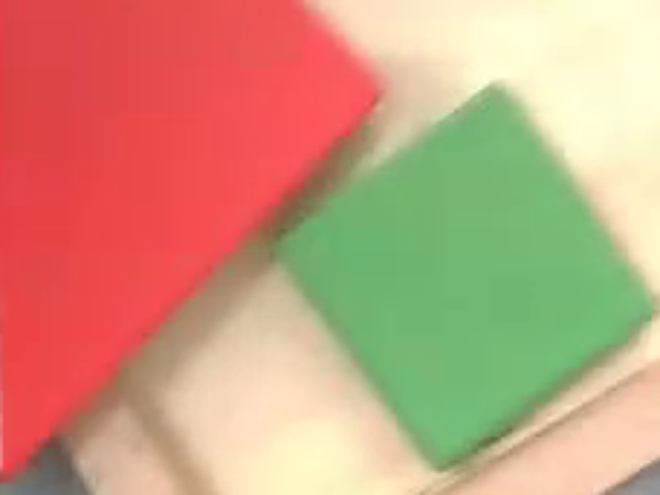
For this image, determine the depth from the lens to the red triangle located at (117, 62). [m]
I'd say 0.160 m.

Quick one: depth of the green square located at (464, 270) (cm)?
15.9 cm or so.

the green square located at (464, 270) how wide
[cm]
Just about 3.4 cm.

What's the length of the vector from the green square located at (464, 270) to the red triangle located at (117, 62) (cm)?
It's about 4.9 cm.

